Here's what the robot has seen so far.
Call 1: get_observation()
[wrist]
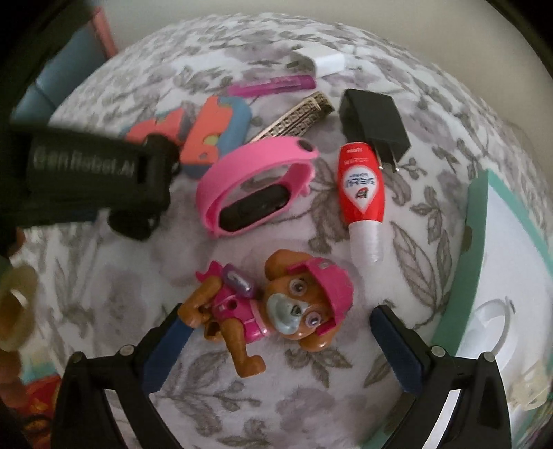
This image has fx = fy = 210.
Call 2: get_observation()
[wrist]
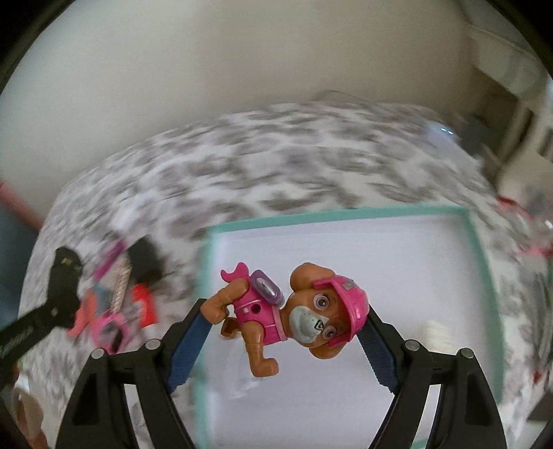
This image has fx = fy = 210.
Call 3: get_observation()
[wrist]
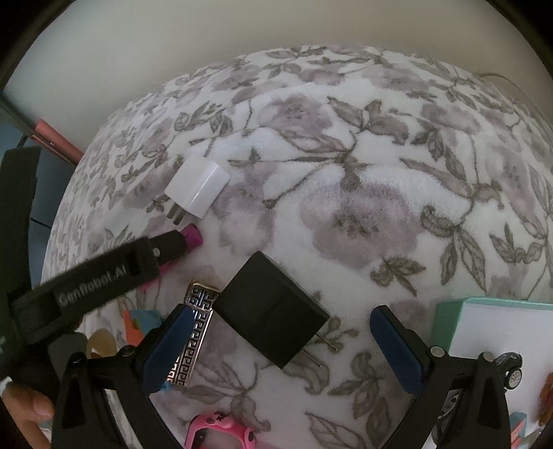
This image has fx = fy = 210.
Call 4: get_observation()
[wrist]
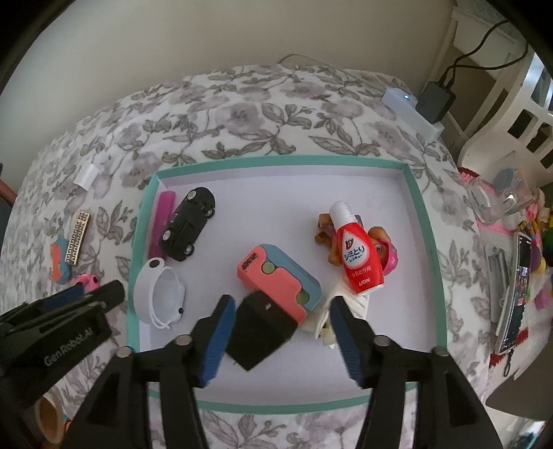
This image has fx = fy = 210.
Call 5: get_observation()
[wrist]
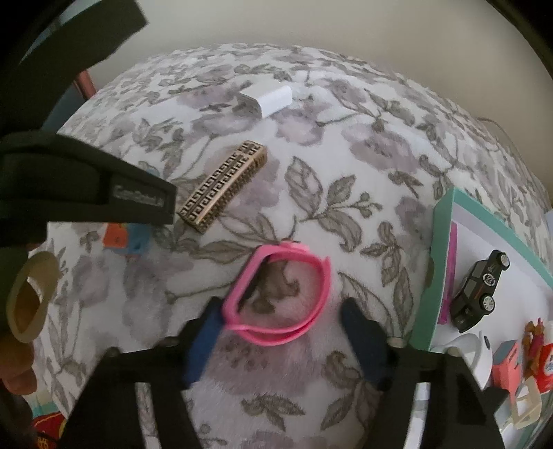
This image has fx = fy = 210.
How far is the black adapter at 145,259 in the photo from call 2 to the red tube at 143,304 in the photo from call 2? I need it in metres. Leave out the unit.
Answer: 0.053
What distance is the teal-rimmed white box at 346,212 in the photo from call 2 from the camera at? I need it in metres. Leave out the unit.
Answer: 0.201
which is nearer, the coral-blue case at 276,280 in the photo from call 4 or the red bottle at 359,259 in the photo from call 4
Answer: red bottle
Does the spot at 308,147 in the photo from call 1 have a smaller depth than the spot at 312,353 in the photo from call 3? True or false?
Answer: True
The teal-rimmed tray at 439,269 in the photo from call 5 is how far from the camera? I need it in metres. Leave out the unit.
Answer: 0.104
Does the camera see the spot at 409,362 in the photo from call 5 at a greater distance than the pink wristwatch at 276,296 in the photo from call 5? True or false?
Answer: False
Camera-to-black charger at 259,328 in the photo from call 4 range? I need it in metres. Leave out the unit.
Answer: 0.150
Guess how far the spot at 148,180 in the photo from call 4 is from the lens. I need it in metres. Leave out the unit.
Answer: 0.237
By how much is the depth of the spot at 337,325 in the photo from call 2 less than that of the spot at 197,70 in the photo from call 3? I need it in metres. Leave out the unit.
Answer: 0.208
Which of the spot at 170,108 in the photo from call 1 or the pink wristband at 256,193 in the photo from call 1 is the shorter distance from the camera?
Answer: pink wristband at 256,193 in the photo from call 1
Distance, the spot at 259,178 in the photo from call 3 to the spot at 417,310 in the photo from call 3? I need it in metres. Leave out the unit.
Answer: 0.143
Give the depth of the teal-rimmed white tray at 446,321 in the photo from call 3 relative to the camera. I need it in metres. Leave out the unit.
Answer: 0.081
